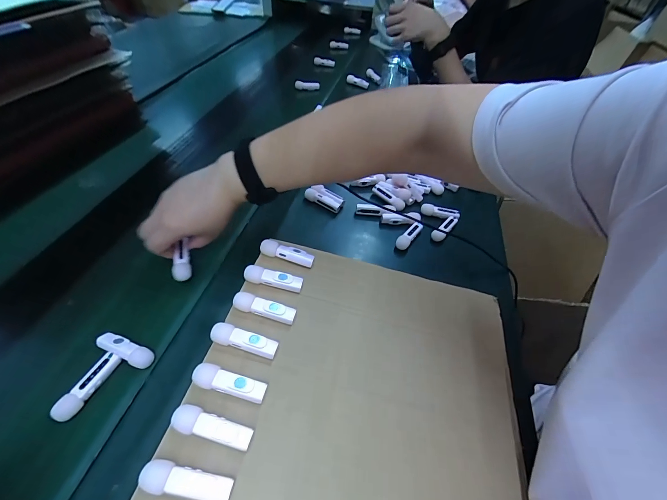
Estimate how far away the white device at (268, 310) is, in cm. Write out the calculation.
Edge pixels: (233, 298), (294, 318)
Physical span across the line of sight ≈ 6.6 cm
Span in the image = sqrt((294 - 233)^2 + (318 - 298)^2) = 64 px
Focal length ≈ 290 px
Depth = focal length * physical span / span in the image = 290 * 6.6 / 64 = 29.9 cm
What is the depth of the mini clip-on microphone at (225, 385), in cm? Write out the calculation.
Edge pixels: (193, 371), (264, 395)
Physical span across the line of sight ≈ 6.6 cm
Span in the image = sqrt((264 - 193)^2 + (395 - 371)^2) = 75 px
Depth = focal length * physical span / span in the image = 290 * 6.6 / 75 = 25.5 cm
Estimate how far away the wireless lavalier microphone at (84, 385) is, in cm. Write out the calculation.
Edge pixels: (53, 420), (118, 355)
Physical span across the line of sight ≈ 9.1 cm
Span in the image = sqrt((118 - 53)^2 + (420 - 355)^2) = 92 px
Depth = focal length * physical span / span in the image = 290 * 9.1 / 92 = 28.7 cm
